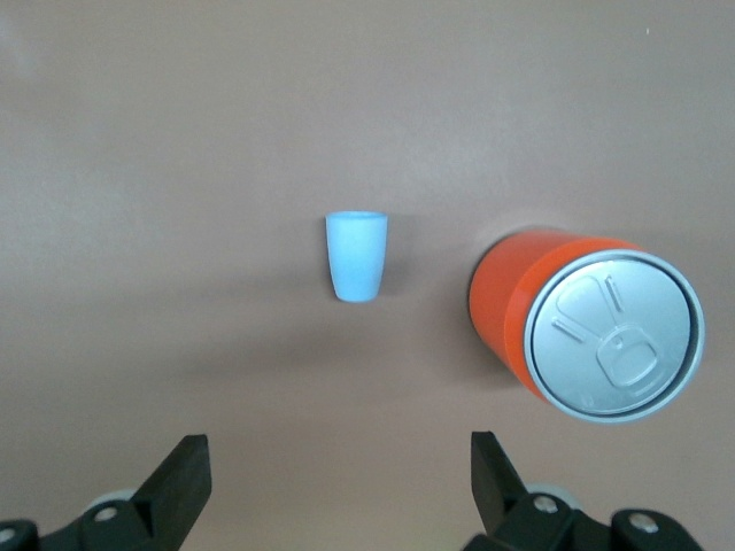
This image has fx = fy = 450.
what depth is point 52,26 at
A: 26.3 centimetres
B: 55.7 centimetres
Answer: B
Can you measure point 46,256 to point 29,24?
A: 89.3 centimetres
B: 29.4 centimetres
C: 51.3 centimetres
D: 155.5 centimetres
Answer: B
What is the distance between point 639,476 and point 666,203, measured point to point?
A: 39.3 centimetres
B: 224.8 centimetres
C: 125.7 centimetres
D: 70.3 centimetres
Answer: A
Could you estimate how far point 77,127 is from the camera?
A: 35.6 centimetres
B: 93.2 centimetres
C: 22.0 centimetres
D: 57.6 centimetres
Answer: D
Give me the direct distance from point 77,127 to point 52,26.
A: 12.4 centimetres
B: 8.8 centimetres
Answer: A
Quick one: depth of point 666,203?
A: 57.9 centimetres
B: 99.5 centimetres
C: 33.6 centimetres
D: 171.2 centimetres
Answer: A
Find the depth of point 46,256.
A: 40.4 centimetres
B: 60.4 centimetres
C: 90.2 centimetres
Answer: B
